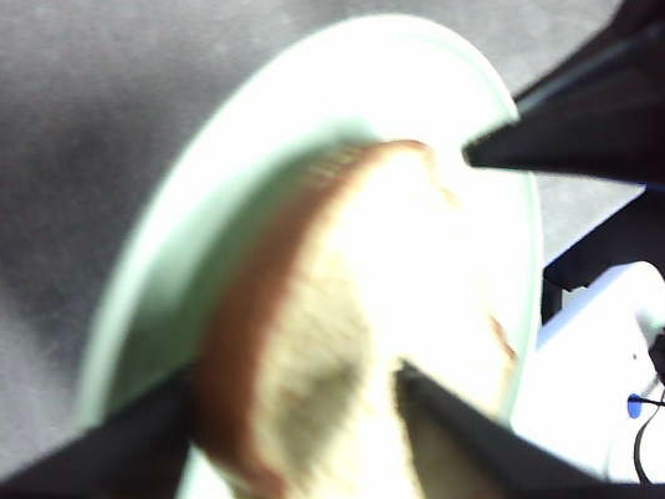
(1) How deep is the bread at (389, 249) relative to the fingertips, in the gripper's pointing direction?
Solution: 0.8 cm
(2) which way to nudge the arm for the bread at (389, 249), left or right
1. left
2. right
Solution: 2
